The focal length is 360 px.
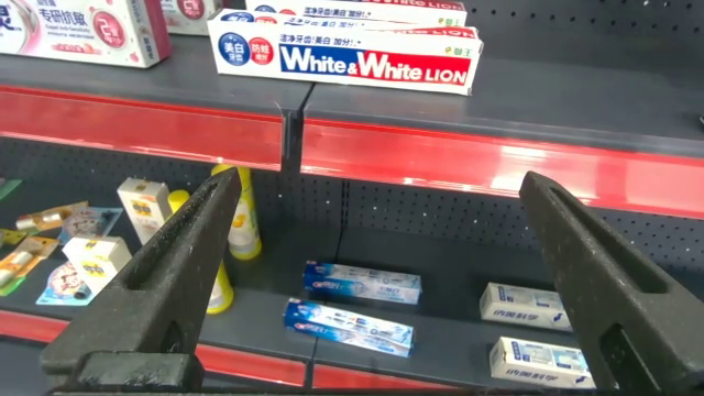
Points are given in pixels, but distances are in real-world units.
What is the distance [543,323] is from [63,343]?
668 mm

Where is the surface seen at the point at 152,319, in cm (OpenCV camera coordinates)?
(-4.1, 2.4, 7.3)

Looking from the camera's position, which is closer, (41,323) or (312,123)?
(312,123)

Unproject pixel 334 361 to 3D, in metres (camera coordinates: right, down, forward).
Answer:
(-0.028, 0.241, 0.542)

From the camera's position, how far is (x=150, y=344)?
71mm

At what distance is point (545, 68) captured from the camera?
1.150 ft

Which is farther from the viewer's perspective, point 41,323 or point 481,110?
point 41,323

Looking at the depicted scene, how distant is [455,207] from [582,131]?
46.0cm

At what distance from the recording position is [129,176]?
29.98 inches

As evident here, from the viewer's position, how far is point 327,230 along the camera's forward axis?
2.406ft

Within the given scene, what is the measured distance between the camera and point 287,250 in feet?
2.279

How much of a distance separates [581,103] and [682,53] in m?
0.239

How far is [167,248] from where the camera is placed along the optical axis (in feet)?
0.305

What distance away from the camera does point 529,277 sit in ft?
2.236

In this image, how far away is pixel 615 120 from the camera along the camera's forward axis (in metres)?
0.267

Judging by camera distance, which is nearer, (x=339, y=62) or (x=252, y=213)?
(x=339, y=62)

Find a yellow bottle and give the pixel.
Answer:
[238,215]

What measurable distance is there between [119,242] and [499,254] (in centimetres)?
66.5
